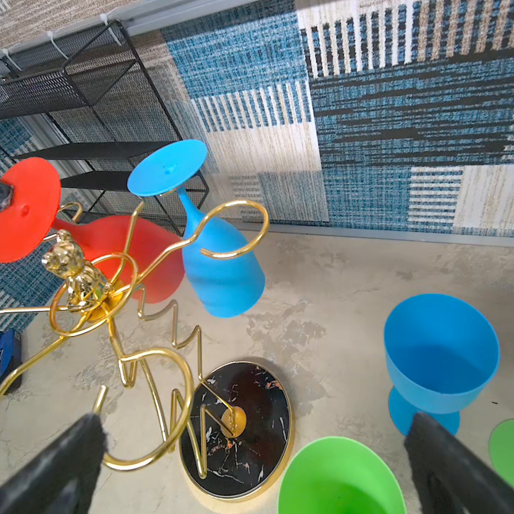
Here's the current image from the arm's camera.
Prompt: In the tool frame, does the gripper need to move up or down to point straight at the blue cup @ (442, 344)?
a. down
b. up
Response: a

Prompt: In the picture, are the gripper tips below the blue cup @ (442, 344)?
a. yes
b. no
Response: a

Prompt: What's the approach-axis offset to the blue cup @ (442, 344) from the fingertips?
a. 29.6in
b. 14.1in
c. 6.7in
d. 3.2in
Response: c

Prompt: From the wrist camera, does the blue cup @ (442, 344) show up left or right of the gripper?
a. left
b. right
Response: b

